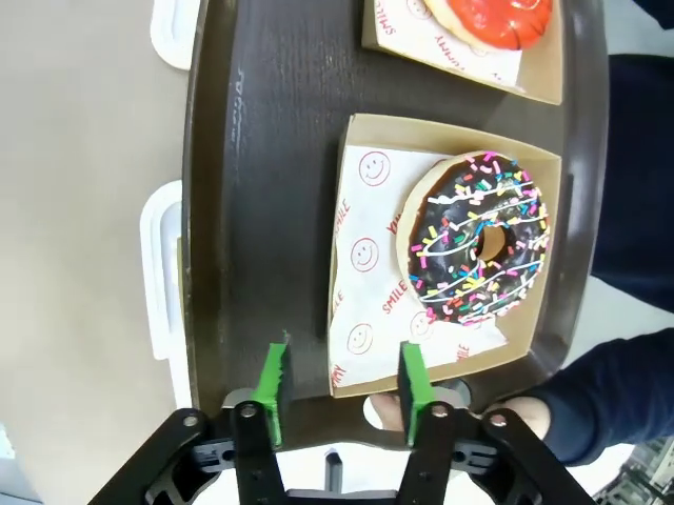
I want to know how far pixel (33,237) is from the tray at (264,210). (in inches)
Around 12.2 in.
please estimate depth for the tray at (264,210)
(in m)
Maybe 0.176 m.
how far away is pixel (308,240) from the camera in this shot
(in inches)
Close to 7.3 in.
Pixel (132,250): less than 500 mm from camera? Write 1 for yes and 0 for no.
1
